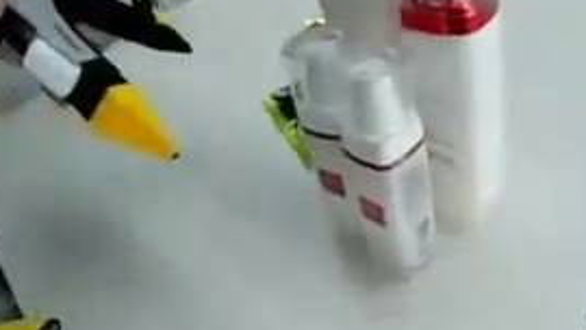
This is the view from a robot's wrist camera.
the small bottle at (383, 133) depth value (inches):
7
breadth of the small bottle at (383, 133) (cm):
3
